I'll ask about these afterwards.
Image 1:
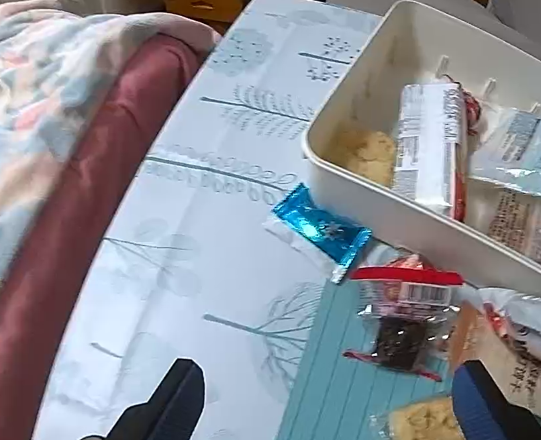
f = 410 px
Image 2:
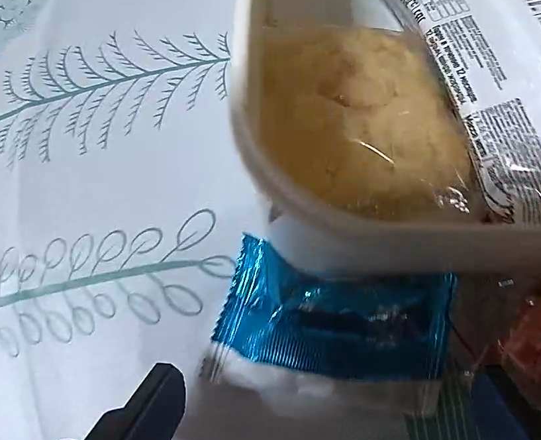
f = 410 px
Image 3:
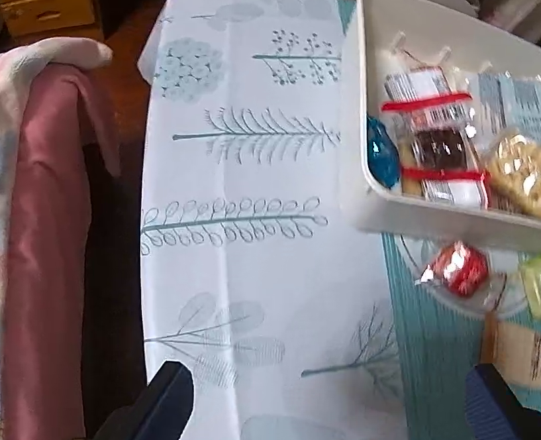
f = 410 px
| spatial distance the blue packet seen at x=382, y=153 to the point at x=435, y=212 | 6 centimeters |
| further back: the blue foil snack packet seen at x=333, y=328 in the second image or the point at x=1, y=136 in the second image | the point at x=1, y=136 in the second image |
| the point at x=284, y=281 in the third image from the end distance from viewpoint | 33 centimeters |
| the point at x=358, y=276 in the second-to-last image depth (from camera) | 12 centimeters |
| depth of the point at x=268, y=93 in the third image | 38 centimeters |
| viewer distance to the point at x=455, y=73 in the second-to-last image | 12 centimeters |
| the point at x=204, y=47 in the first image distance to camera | 72 centimeters |
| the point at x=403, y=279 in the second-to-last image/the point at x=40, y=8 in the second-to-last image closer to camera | the point at x=403, y=279 in the second-to-last image |
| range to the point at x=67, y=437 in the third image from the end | 27 centimeters |
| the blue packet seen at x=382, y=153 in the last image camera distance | 30 centimeters |
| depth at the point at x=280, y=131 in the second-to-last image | 12 centimeters |
